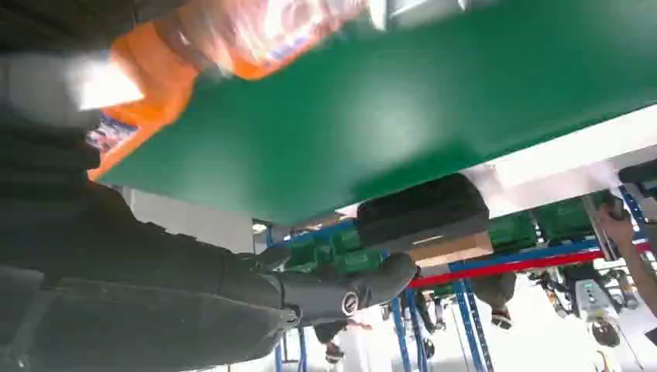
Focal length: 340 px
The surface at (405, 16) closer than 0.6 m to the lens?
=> yep
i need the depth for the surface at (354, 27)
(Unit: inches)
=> 11.0
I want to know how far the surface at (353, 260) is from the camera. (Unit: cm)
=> 274.4
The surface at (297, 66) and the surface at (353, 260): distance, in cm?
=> 253.9
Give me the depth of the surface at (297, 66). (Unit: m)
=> 0.315
